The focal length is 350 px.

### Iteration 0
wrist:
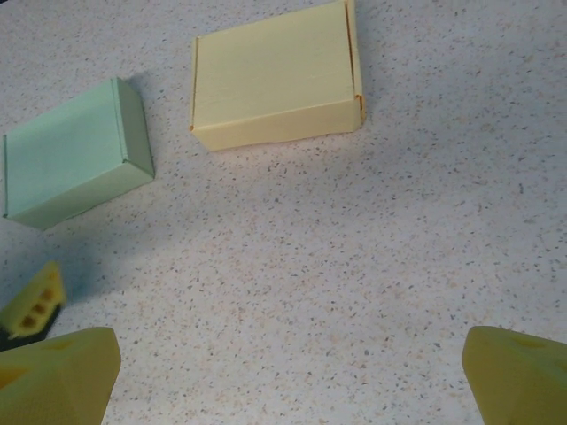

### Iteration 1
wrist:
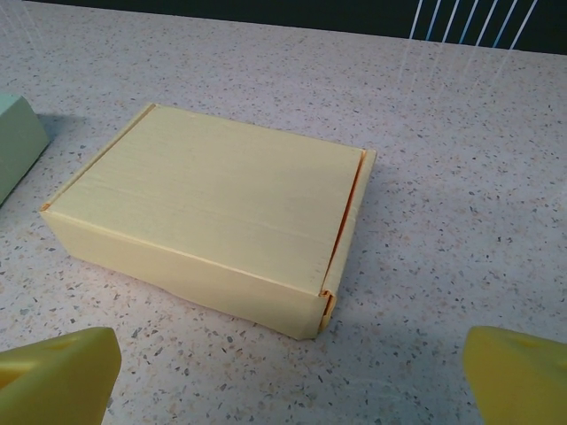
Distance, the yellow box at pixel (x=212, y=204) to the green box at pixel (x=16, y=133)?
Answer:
16.5 cm
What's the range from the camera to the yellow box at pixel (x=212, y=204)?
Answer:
17.3 cm
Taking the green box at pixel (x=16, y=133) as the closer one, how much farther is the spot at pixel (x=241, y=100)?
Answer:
7.6 cm
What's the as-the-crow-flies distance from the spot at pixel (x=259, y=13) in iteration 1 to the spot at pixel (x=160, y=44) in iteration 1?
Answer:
12.3 cm
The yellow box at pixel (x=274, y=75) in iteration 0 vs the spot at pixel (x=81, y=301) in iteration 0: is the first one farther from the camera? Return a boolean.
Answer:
false
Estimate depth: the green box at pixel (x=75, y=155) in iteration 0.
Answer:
33.6 cm
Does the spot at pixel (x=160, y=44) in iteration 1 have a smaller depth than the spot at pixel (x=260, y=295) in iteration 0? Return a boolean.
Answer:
false
